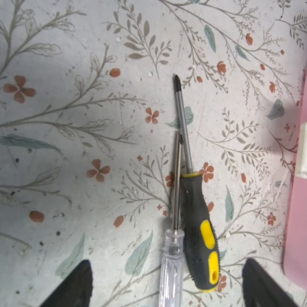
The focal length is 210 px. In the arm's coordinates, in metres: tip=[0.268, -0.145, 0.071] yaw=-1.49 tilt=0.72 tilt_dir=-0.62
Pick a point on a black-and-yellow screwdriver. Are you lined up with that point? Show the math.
Black-and-yellow screwdriver: pixel (199, 233)
Spot straight below the gripper: (122, 235)
Error right in the picture ≈ 0.052 m
Error up in the picture ≈ -0.001 m
Picture right, in the arm's axes = (cos(yaw), sin(yaw)) = (cos(-1.49), sin(-1.49)) = (0.081, -0.997)
Picture up, in the arm's axes = (-sin(yaw), cos(yaw)) = (0.997, 0.081)
Move = error right × picture right + error up × picture up = 0.052 × (0.081, -0.997) + (-0.001) × (0.997, 0.081) = (0.003, -0.052) m
Goal = tip + move = (0.268, -0.145) + (0.003, -0.052) = (0.271, -0.197) m
Length of the move = √(0.003² + (-0.052)²) = 0.052 m
Lined up (within 0.02 m)? 0.052 ≥ 0.02, so no
